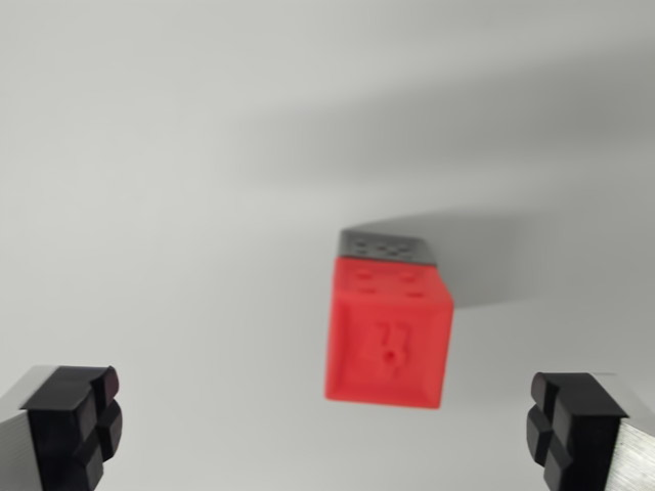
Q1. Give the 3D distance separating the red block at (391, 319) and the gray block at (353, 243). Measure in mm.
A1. 84

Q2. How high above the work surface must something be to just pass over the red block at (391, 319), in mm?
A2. 106

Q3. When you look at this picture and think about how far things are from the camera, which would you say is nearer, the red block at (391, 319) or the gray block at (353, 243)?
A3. red block

